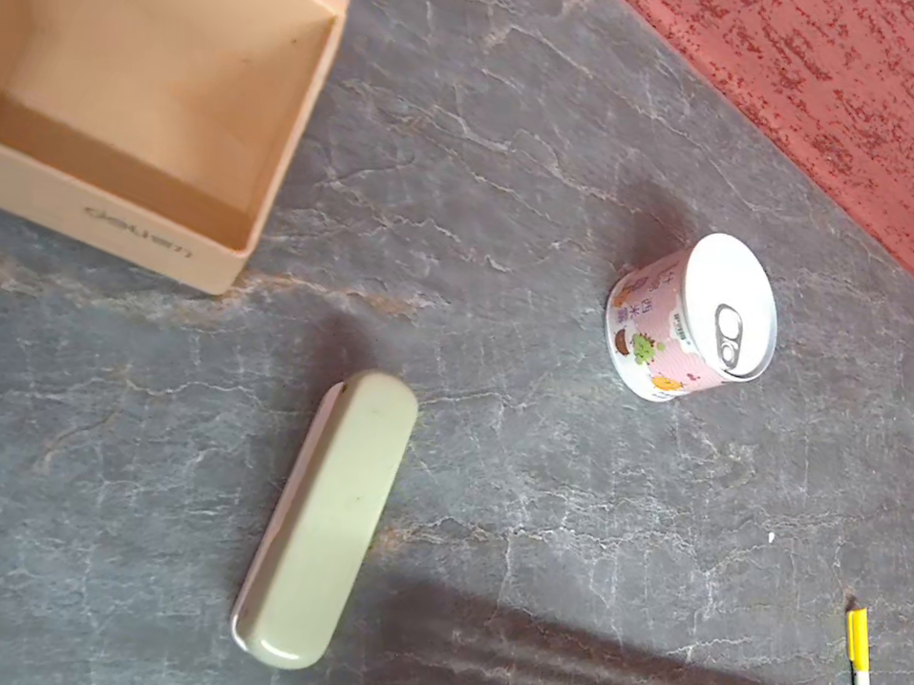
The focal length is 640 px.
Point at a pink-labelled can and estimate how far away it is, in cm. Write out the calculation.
Position in the image: (688, 321)
Edge pixels: (608, 336), (773, 296)
Size in pixels = sqrt((773 - 608)^2 + (336 - 296)^2) = 170 px
True size: about 9.4 cm
Distance from the camera = focal length * true size / size in pixels = 640 * 9.4 / 170 = 35.4 cm
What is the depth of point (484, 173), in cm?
33.6
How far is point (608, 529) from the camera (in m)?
0.35
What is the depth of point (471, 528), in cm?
30.5
